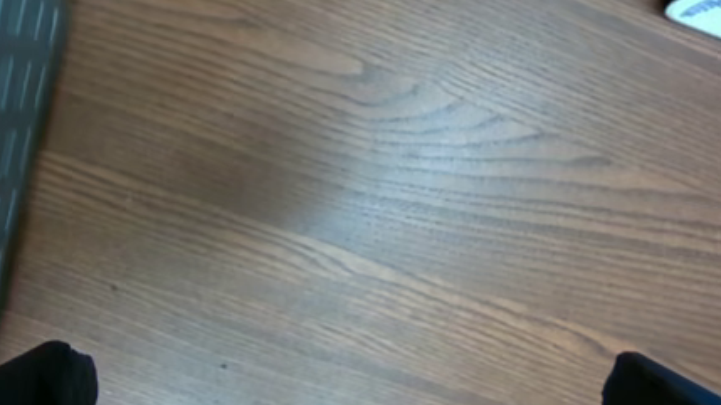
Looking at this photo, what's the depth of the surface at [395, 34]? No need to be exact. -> 14 in.
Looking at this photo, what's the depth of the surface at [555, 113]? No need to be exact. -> 15 in.
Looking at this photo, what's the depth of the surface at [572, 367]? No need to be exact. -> 16 in.
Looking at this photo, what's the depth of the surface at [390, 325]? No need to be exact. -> 15 in.
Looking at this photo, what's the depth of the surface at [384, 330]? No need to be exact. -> 15 in.
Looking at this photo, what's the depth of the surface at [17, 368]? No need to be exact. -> 3 in.
